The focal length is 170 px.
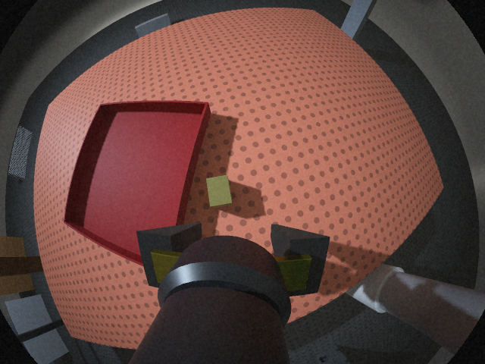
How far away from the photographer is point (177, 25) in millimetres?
336

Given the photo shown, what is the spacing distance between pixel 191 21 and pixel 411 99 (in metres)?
2.63

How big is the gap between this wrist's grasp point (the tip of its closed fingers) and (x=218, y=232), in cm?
6.2

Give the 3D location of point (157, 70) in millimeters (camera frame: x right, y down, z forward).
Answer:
(-186, -242, 284)

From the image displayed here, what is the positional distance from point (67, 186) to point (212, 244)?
1.296 feet

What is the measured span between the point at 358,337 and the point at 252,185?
1608 millimetres

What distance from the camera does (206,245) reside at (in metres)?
0.07

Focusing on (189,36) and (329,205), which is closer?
(329,205)

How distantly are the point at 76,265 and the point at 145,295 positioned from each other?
0.18 metres

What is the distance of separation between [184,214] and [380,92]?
0.51 metres

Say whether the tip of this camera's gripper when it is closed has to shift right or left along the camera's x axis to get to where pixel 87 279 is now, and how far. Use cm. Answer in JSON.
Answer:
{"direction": "left", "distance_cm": 28.7}

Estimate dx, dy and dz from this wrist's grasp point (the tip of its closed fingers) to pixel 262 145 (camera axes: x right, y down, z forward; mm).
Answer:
(36, -102, 81)

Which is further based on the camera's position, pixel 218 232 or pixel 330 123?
pixel 330 123

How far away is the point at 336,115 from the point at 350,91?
100 mm

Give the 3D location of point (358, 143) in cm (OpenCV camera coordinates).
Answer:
(20.5, -6.8, 25.0)

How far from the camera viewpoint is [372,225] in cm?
21.9

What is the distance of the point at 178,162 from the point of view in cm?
23.4

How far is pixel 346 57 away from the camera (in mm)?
309

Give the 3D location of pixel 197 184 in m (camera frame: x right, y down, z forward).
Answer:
(-0.063, 0.003, 0.231)

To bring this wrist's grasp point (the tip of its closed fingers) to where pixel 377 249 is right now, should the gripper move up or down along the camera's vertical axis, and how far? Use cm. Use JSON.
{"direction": "down", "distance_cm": 6.6}

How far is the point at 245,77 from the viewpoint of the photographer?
0.902 feet

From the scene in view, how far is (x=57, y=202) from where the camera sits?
0.712 ft

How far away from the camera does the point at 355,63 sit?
1.000 ft

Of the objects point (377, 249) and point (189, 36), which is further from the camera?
point (189, 36)

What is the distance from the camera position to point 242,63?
0.28m
